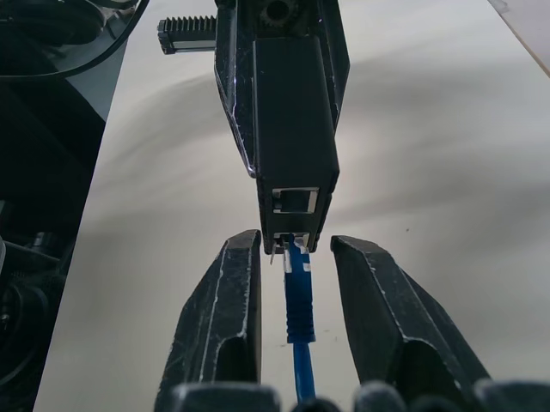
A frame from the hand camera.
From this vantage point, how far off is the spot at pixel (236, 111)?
From where the picture was taken, the spot at pixel (236, 111) is about 0.093 m away.
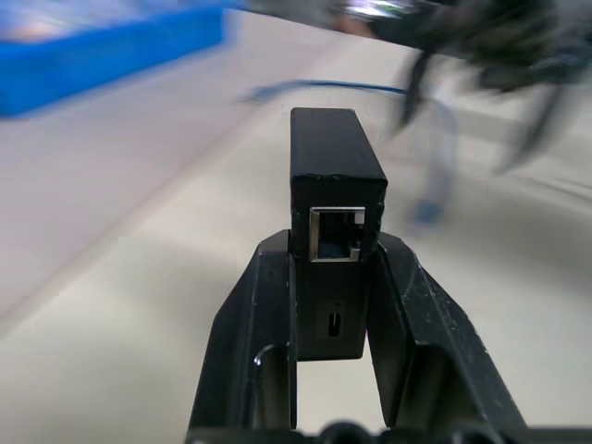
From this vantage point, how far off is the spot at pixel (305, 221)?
From where the picture was taken, the spot at pixel (305, 221) is about 0.074 m away.
